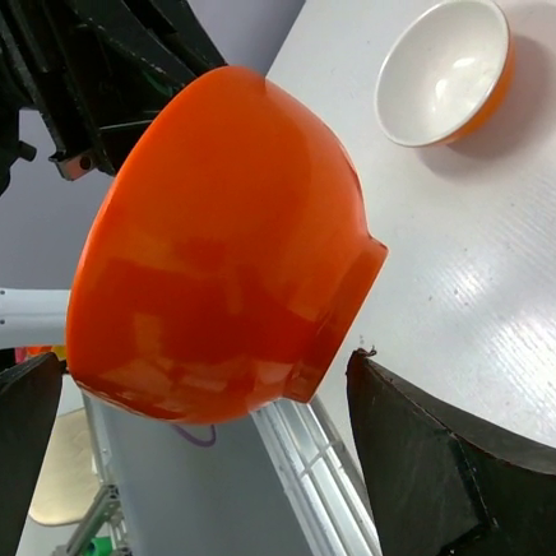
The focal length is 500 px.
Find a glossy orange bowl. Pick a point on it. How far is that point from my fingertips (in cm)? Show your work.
Where the fingertips would meet: pixel (201, 365), depth ~ 14.9 cm
Glossy orange bowl: pixel (230, 264), depth ~ 11.4 cm
Forward = object depth - fingertip depth = 11.4 - 14.9 = -3.5 cm
Right of the fingertips ~ 0.8 cm
Down from the fingertips ~ -2.7 cm
Total distance = sqrt(forward**2 + right**2 + down**2) = sqrt((-3.5)**2 + 0.8**2 + (-2.7)**2) = 4.5 cm
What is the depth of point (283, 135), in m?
0.122
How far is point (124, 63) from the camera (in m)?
0.199
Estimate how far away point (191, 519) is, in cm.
72.2
